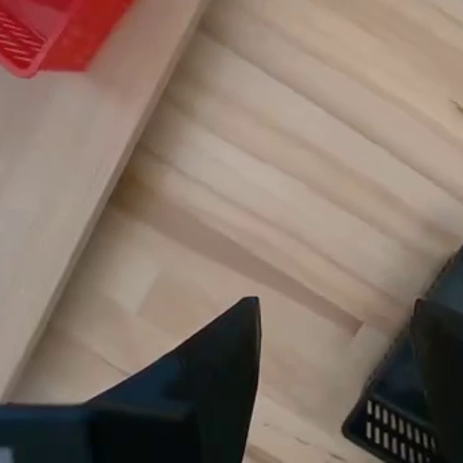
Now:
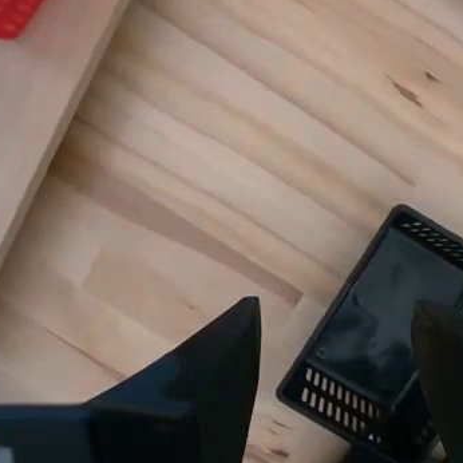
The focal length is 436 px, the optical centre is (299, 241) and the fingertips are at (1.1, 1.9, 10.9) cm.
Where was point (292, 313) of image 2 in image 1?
[352, 343]
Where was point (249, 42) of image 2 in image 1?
[310, 66]
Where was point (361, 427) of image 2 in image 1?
out of view
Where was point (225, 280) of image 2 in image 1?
[281, 307]
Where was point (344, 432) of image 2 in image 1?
out of view
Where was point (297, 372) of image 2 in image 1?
[362, 407]
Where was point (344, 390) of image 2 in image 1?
[405, 423]
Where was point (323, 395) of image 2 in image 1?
[385, 429]
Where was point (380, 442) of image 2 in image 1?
out of view
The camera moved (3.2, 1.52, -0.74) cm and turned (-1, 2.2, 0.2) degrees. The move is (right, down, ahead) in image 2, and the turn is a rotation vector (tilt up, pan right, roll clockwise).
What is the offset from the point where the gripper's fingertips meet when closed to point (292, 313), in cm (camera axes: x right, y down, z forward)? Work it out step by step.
In image 1: (352, 343)
Lens distortion: small
Corrected for the turn = (352, 343) rotated by (1, -2.2, -0.2) degrees = (335, 334)
Shift in x = 335 - 292 = 43 px
Pixels from centre = 335 - 299 = 36 px
Depth = (focal length * move right - pixels from centre * move ahead) / shift = (436 * 3.2 - 36 * (-0.74)) / 43 = (1395.2 - (-26.64)) / 43 = 1421.84 / 43 = 33.1 cm
Right of the camera = (x - centre x) * depth / focal length = (292 - 299) * 33.1 / 436 = -0.5 cm
Down from the camera = (y - centre y) * depth / focal length = (313 - 241) * 33.1 / 436 = 5.5 cm
From the fingertips = (right, down, depth) - fingertips = (-0.5, 5.5, 33.1) - (1.1, 1.9, 10.9) = (-1.6, 3.6, 22.2) cm
Between the fingers? no
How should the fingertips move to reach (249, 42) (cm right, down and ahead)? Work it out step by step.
In image 1: (310, 66)
Lens distortion: small
Corrected for the turn = (310, 66) rotated by (1, -2.2, -0.2) degrees = (293, 57)
Shift in x = 293 - 249 = 44 px
Pixels from centre = 293 - 299 = -6 px
Depth = (focal length * move right - pixels from centre * move ahead) / shift = (436 * 3.2 - (-6) * (-0.74)) / 44 = (1395.2 - 4.44) / 44 = 1390.76 / 44 = 31.6 cm
Right of the camera = (x - centre x) * depth / focal length = (249 - 299) * 31.6 / 436 = -3.6 cm
Down from the camera = (y - centre y) * depth / focal length = (42 - 241) * 31.6 / 436 = -14.4 cm
From the fingertips = (right, down, depth) - fingertips = (-3.6, -14.4, 31.6) - (1.1, 1.9, 10.9) = (-4.7, -16.3, 20.7) cm
Between the fingers? no
